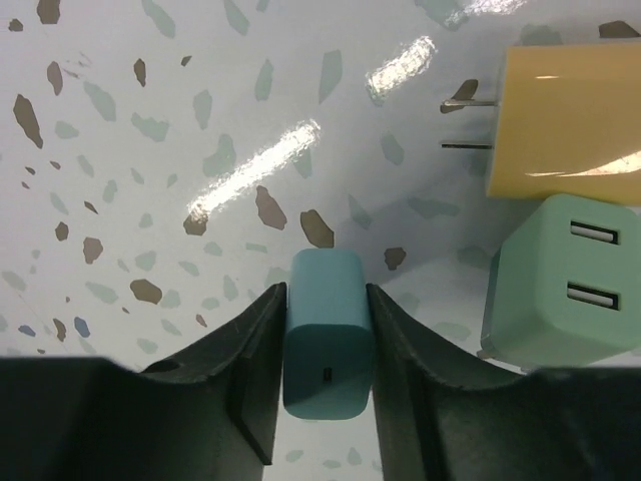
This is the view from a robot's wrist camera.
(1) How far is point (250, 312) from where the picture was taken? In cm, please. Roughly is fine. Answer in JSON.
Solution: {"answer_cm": 11}
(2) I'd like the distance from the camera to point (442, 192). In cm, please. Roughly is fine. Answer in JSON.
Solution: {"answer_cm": 15}
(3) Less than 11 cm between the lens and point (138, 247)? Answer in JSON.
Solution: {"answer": false}
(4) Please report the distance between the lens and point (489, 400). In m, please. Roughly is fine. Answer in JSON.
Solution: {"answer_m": 0.04}
